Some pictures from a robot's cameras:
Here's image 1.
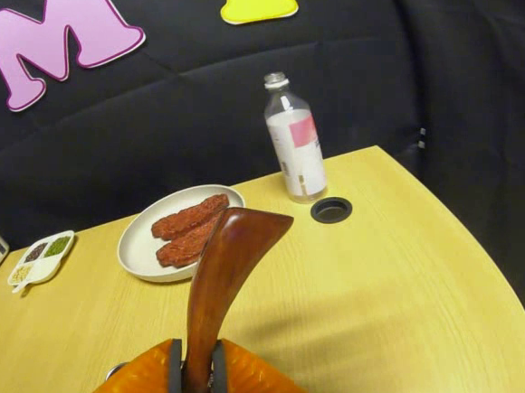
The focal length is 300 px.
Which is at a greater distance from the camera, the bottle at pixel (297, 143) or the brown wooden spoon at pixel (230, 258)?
The bottle
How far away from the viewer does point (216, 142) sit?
~23.9 in
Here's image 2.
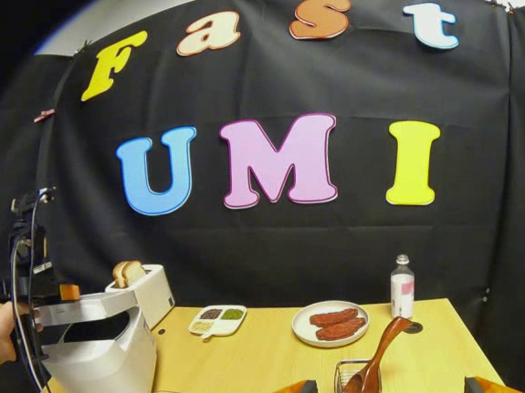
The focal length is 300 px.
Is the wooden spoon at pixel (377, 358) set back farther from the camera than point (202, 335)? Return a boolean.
False
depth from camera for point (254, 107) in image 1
~23.0 in
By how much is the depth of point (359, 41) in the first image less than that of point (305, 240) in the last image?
14.8 in
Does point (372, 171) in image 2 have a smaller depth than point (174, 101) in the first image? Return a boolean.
False
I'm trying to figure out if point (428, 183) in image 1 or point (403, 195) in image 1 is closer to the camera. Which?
Point (403, 195) in image 1
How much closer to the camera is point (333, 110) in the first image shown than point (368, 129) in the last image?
9.6 in
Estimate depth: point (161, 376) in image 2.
~21.9 in
